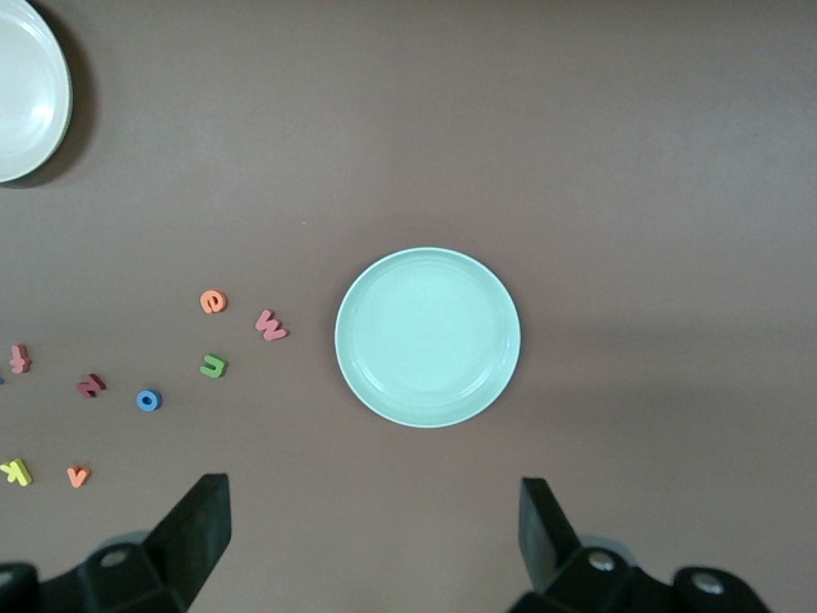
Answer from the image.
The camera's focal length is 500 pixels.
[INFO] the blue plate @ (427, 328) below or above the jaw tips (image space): above
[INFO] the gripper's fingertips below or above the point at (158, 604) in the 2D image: above
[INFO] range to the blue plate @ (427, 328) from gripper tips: 15 inches
